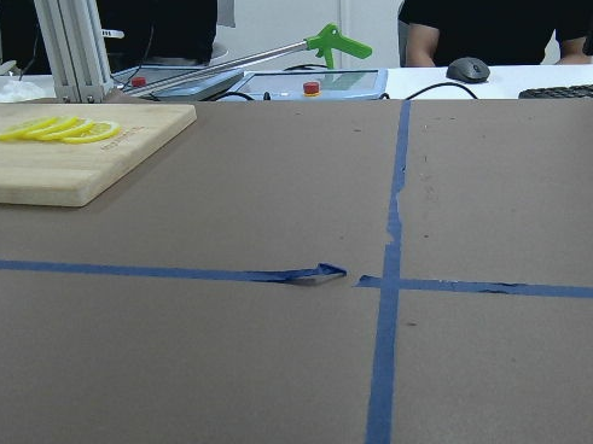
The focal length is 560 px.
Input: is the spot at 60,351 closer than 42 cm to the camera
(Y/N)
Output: Y
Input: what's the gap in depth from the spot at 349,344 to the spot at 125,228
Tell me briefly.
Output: Approximately 12.9 cm.
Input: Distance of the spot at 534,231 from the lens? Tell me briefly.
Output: The spot at 534,231 sits about 36.3 cm away.
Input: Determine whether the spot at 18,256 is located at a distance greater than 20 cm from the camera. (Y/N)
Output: Y
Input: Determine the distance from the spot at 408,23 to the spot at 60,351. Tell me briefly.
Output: It's about 153.3 cm.
